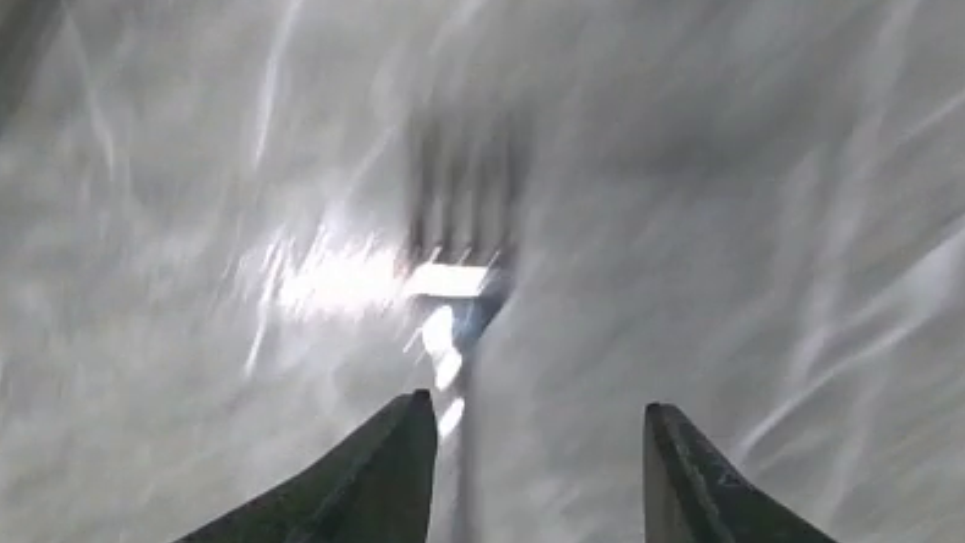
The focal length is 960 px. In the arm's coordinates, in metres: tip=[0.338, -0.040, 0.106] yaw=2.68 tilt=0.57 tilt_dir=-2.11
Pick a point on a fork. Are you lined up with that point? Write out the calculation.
Fork: pixel (467, 162)
Going straight down, the gripper lands at: (537, 258)
Error right in the picture ≈ -0.016 m
Error up in the picture ≈ 0.024 m
Picture right, in the arm's axes = (cos(yaw), sin(yaw)) = (cos(2.68), sin(2.68)) = (-0.895, 0.445)
Picture up, in the arm's axes = (-sin(yaw), cos(yaw)) = (-0.445, -0.895)
Move = error right · picture right + error up · picture up = -0.016 · (-0.895, 0.445) + 0.024 · (-0.445, -0.895) = (0.004, -0.029) m
Goal = tip + move = (0.338, -0.040) + (0.004, -0.029) = (0.342, -0.069) m
Length of the move = √(0.004² + (-0.029)²) = 0.029 m
Lined up (within 0.02 m)? 0.029 ≥ 0.02, so no
